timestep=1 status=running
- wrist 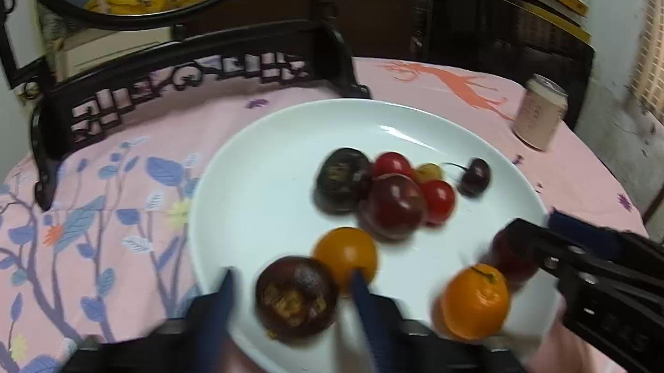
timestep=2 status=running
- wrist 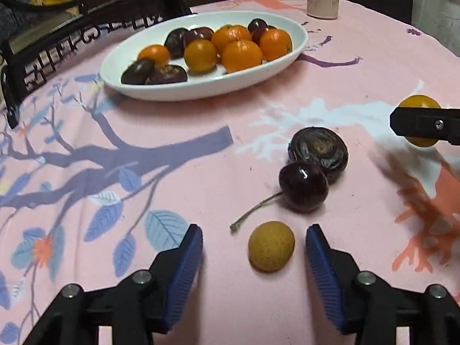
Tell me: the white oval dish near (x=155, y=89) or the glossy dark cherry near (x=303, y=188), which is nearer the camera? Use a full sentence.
In the comparison between the white oval dish near (x=155, y=89) and the glossy dark cherry near (x=303, y=188), the closer to the camera is the glossy dark cherry.
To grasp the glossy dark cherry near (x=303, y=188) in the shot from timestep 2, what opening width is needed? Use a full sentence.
The true width of the glossy dark cherry near (x=303, y=188) in the shot from timestep 2 is 0.030 m.
